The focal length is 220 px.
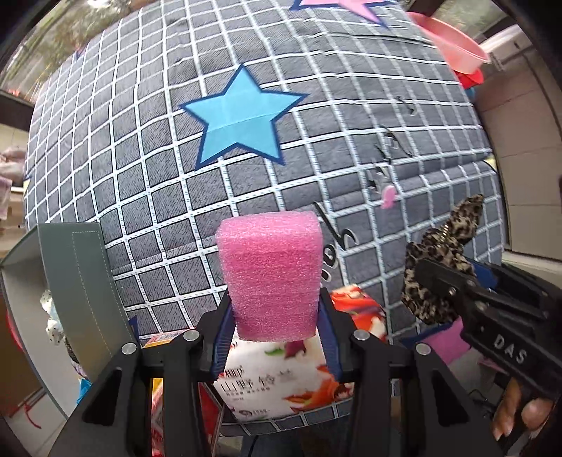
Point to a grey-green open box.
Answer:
(81, 292)

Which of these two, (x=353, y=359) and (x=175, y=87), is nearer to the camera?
(x=353, y=359)

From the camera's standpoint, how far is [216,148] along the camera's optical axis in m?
0.204

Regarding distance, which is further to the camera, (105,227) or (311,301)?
(105,227)

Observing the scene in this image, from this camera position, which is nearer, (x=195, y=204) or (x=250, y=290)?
(x=250, y=290)

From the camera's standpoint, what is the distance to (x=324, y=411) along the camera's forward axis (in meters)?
0.222

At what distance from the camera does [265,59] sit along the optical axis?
19.2 cm

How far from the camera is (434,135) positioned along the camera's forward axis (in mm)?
198

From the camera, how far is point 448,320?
0.094m

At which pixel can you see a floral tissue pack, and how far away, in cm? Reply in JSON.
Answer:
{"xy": [292, 380], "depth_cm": 15.6}

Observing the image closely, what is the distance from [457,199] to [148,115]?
1.335 feet

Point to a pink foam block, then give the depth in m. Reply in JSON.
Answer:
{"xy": [272, 274], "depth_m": 0.088}

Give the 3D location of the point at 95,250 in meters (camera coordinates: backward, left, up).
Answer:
(-0.189, 0.213, -0.012)

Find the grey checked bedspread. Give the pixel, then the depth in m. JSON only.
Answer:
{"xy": [176, 169], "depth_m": 0.205}

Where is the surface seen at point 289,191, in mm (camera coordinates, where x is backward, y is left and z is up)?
(-208, -14, 47)

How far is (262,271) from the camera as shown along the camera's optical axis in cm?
8.7

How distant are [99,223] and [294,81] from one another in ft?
0.967

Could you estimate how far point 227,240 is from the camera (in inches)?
3.20

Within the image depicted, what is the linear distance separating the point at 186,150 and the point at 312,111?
0.464ft

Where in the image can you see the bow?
(443,253)

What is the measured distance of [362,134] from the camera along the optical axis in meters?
0.201

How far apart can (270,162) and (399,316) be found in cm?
23.4
